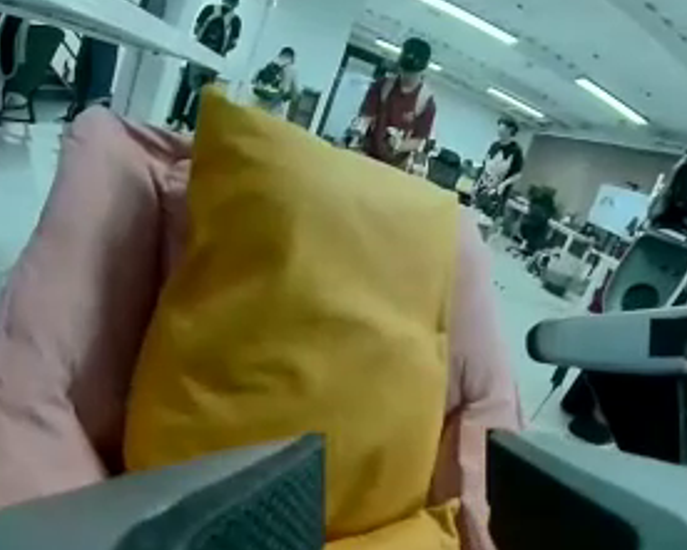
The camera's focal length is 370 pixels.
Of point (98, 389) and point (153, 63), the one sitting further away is point (153, 63).
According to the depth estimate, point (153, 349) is thirteen inches from the camera.
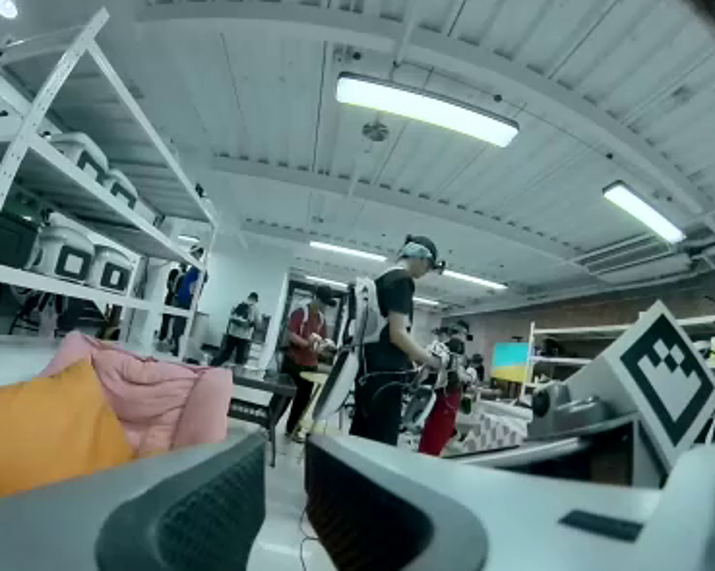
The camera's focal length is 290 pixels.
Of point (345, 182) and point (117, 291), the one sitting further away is point (345, 182).
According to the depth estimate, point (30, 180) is thirty inches from the camera.
